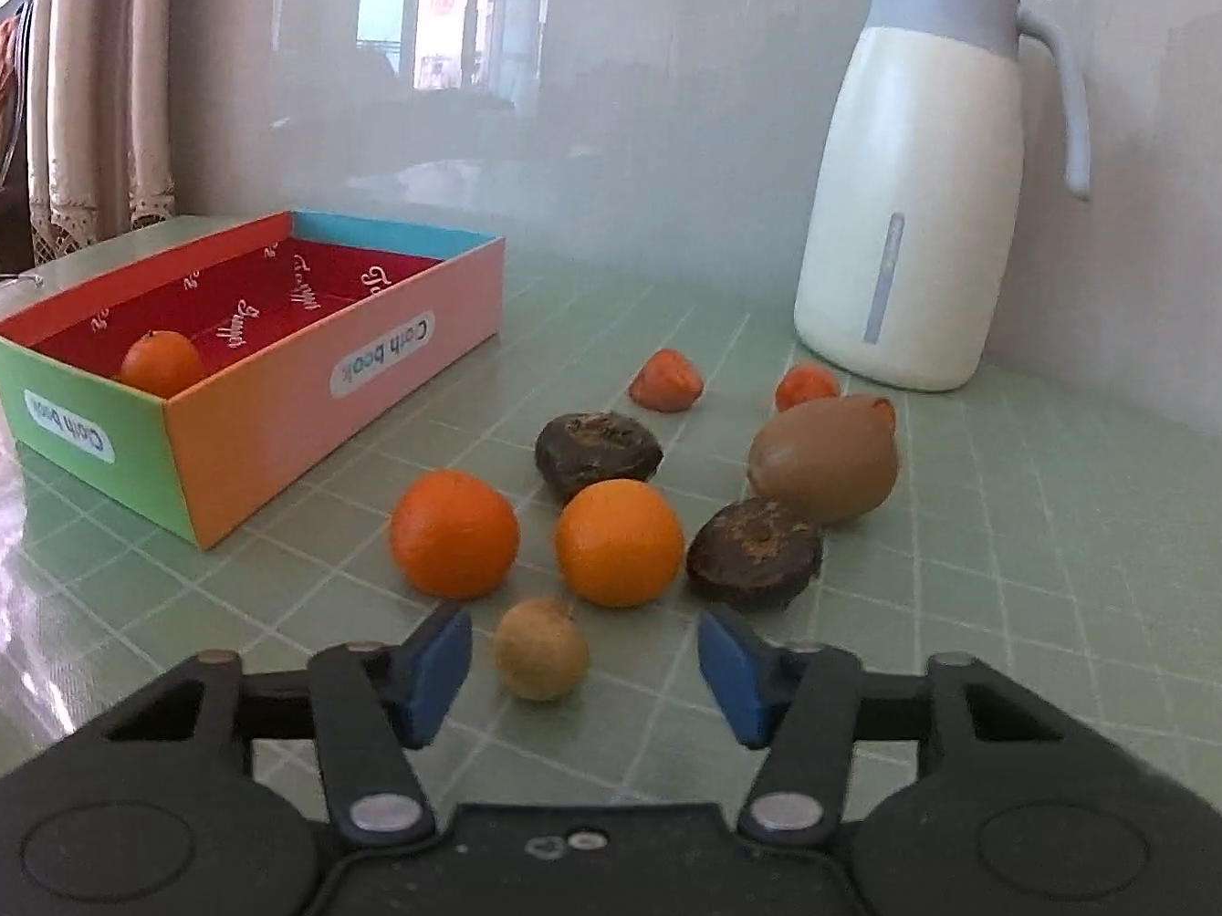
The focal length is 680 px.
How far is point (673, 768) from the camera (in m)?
0.156
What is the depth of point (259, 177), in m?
0.640
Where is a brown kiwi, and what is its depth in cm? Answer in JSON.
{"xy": [824, 462], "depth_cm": 23.1}
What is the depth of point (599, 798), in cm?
14.8
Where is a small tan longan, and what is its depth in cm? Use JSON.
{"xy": [541, 650], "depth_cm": 16.4}
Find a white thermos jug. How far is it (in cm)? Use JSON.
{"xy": [924, 202], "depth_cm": 31.8}
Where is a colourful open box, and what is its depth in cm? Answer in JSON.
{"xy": [386, 329], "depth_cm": 27.4}
